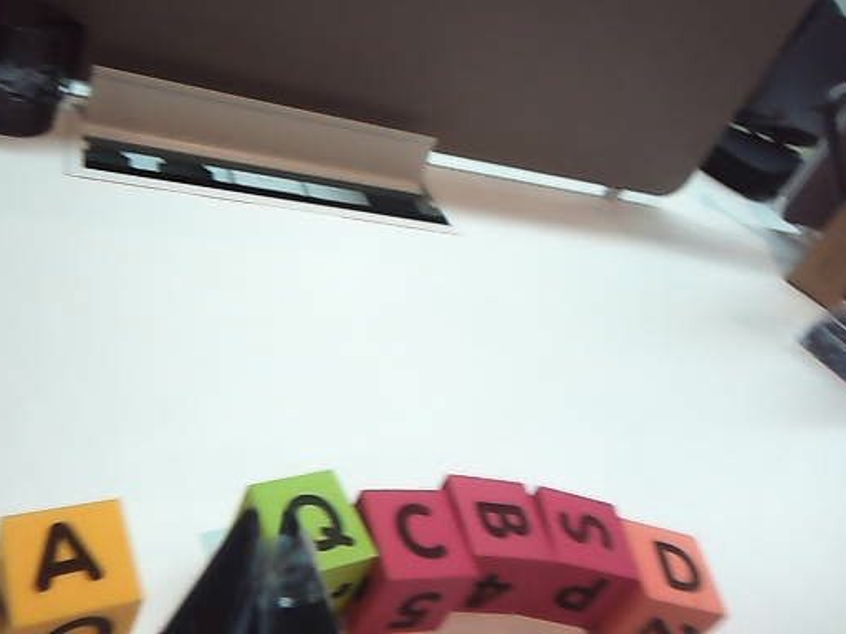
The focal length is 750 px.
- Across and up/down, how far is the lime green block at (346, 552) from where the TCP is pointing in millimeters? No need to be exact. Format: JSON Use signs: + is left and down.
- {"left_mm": -11, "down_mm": 221}
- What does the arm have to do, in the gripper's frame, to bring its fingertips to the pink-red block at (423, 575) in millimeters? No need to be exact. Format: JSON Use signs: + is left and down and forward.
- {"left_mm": -47, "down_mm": 234, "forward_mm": 172}
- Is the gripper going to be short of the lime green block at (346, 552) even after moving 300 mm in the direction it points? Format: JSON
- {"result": false}
